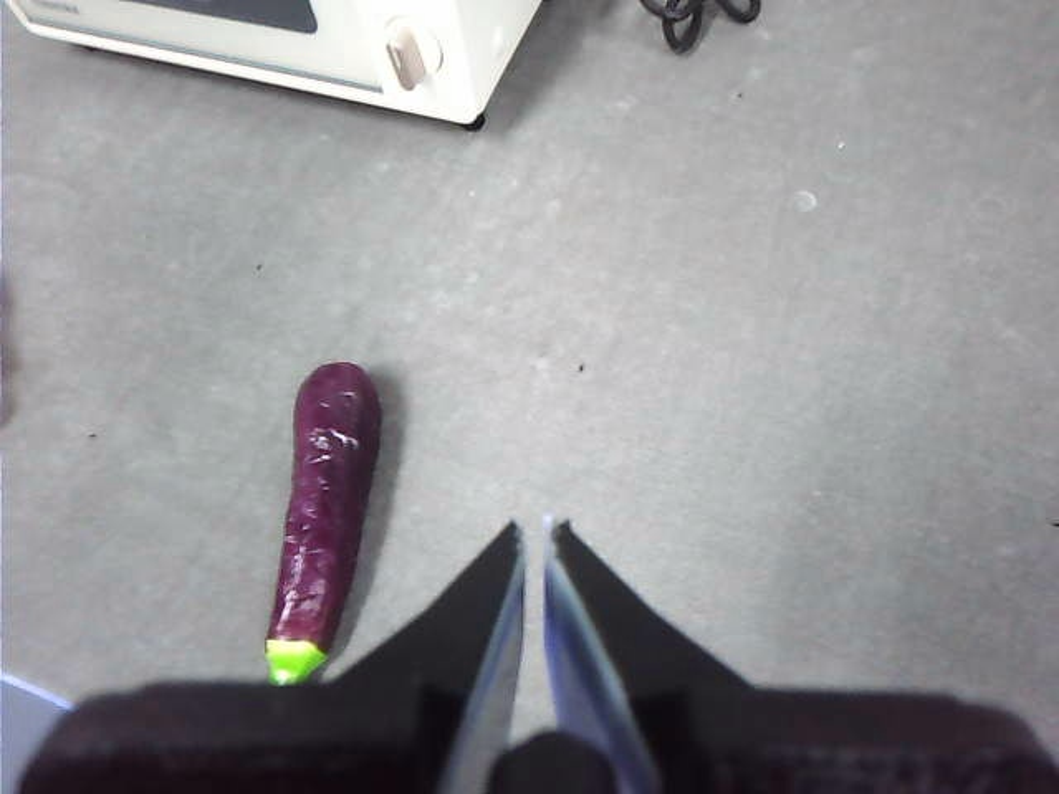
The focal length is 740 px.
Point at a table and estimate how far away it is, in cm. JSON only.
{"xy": [795, 381], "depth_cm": 40.3}
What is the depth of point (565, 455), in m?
0.39
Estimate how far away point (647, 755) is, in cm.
6.6
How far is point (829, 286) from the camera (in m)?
0.43
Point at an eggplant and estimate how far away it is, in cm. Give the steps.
Pixel: (328, 498)
Edges: (284, 519), (361, 529)
Span in pixels = sqrt((361 - 284)^2 + (529 - 519)^2) = 78 px
Physical span ≈ 3.6 cm
Distance = focal length * physical span / span in pixels = 740 * 3.6 / 78 = 34.2 cm
